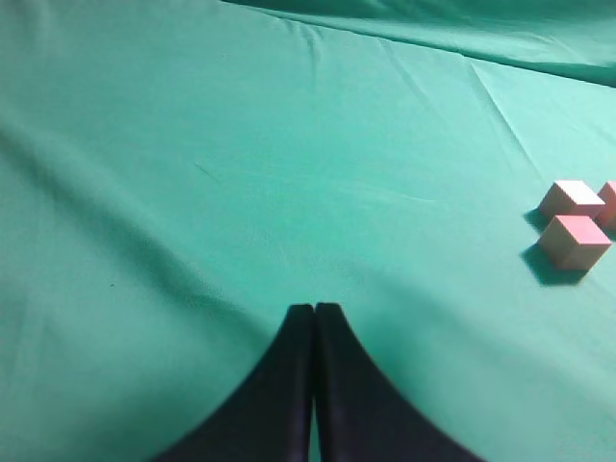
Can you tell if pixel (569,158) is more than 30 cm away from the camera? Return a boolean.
true
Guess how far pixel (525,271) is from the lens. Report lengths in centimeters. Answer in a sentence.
The camera is 29.5 cm from pixel (525,271).
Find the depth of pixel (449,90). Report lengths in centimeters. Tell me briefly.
About 46.9 cm from the camera.
